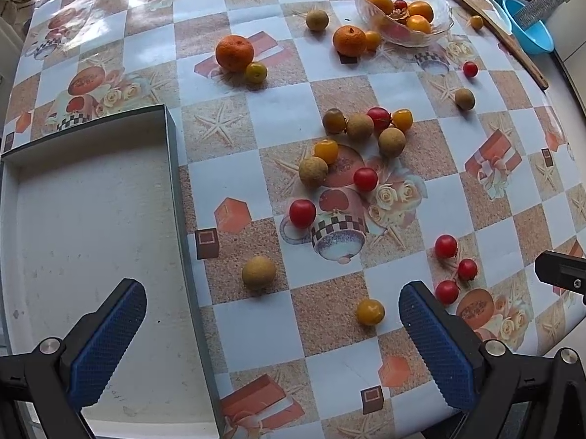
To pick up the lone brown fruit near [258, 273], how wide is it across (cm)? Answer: Approximately 2.8cm.
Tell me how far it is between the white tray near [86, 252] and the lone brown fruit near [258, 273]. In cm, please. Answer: Approximately 16.5cm.
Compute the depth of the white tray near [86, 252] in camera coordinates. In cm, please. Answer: Approximately 24.5cm.
